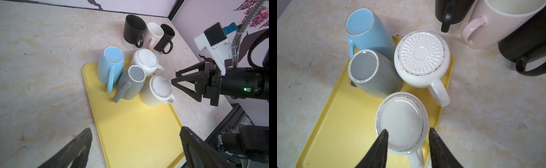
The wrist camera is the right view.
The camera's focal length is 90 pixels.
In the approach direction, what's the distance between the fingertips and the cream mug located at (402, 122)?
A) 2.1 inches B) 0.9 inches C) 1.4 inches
C)
